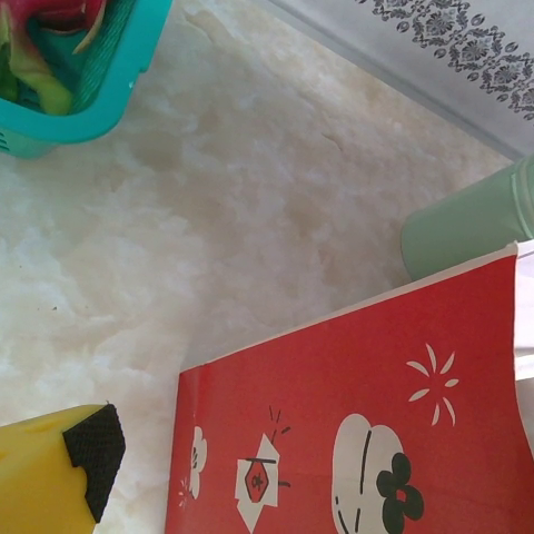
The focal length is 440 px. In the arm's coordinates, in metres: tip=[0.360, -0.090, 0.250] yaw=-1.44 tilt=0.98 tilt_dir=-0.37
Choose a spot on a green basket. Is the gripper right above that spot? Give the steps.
Green basket: pixel (101, 75)
Going straight down, the gripper lands at: (117, 431)
Offset right in the image: about -0.056 m
Offset up in the image: about 0.179 m
Image right, in the arm's axes = (cos(yaw), sin(yaw)) = (cos(-1.44), sin(-1.44)) = (0.130, -0.991)
Image up, in the arm's axes = (-sin(yaw), cos(yaw)) = (0.991, 0.130)
Move = offset right * image right + offset up * image up = -0.056 * (0.130, -0.991) + 0.179 * (0.991, 0.130) = (0.170, 0.079) m
Target = tip + move = (0.360, -0.090) + (0.170, 0.079) = (0.530, -0.011) m
Distance to move = sqrt(0.170^2 + 0.079^2) = 0.187 m
Lined up (within 0.02 m)? 0.187 >= 0.02, so no
